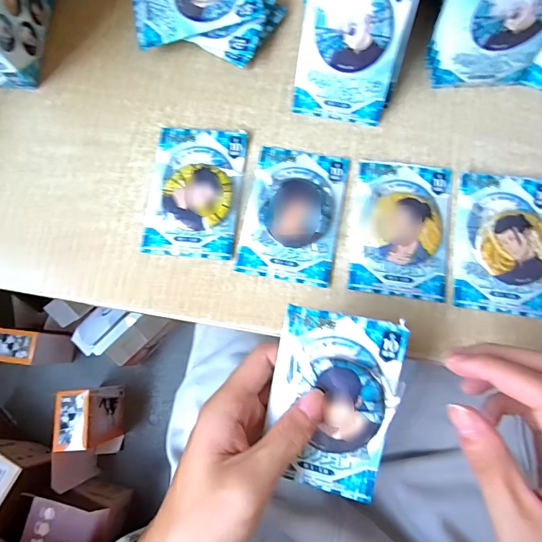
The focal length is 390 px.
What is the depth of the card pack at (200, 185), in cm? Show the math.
Endpoints: (206, 128), (187, 257)
Actual size ≈ 10.0 cm
Size in the image = √((206 - 187)² + (257 - 128)²) = 130 px
Depth = focal length · actual size / size in the image = 390 · 10.0 / 130 = 30.0 cm
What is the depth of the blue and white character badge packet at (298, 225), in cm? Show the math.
Endpoints: (302, 151), (280, 280)
Actual size ≈ 9.8 cm
Size in the image = √((302 - 280)² + (280 - 151)²) = 131 px
Depth = focal length · actual size / size in the image = 390 · 9.8 / 131 = 29.2 cm
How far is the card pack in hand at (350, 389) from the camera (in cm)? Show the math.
Endpoints: (348, 314), (317, 488)
Actual size ≈ 10.2 cm
Size in the image = √((348 - 317)² + (488 - 314)²) = 177 px
Depth = focal length · actual size / size in the image = 390 · 10.2 / 177 = 22.5 cm
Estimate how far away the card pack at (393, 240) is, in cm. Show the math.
Endpoints: (398, 163), (398, 296)
Actual size ≈ 9.8 cm
Size in the image = 296 - 163 = 133 px
Depth = focal length · actual size / size in the image = 390 · 9.8 / 133 = 28.7 cm
